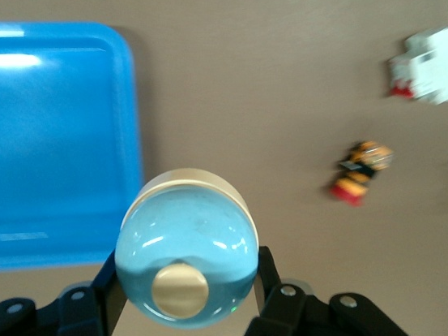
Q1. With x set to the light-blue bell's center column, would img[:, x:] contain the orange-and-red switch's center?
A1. Yes

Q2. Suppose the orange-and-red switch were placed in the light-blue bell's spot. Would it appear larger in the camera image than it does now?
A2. Yes

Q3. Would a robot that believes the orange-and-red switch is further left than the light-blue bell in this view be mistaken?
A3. Yes

